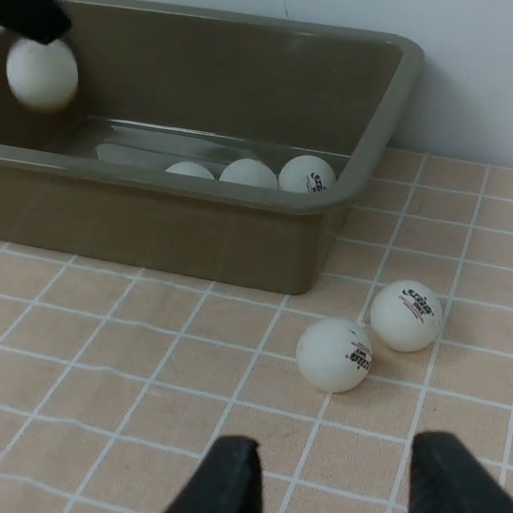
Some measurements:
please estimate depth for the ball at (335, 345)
44.3 centimeters
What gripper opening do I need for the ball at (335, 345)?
4.0 centimeters
